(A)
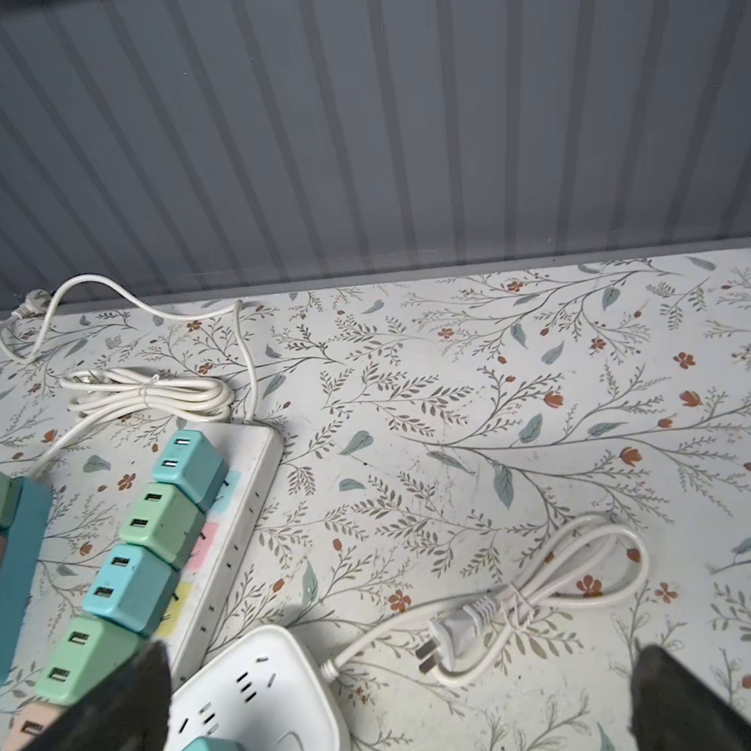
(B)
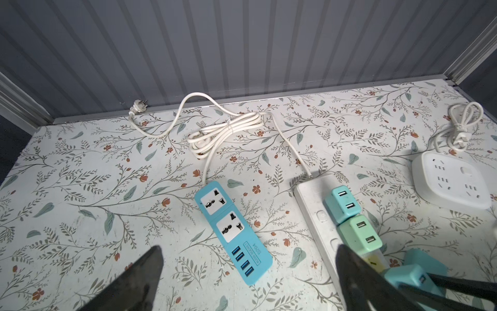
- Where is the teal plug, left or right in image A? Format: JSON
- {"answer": "left"}
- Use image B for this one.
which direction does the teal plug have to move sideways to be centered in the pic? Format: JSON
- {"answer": "left"}
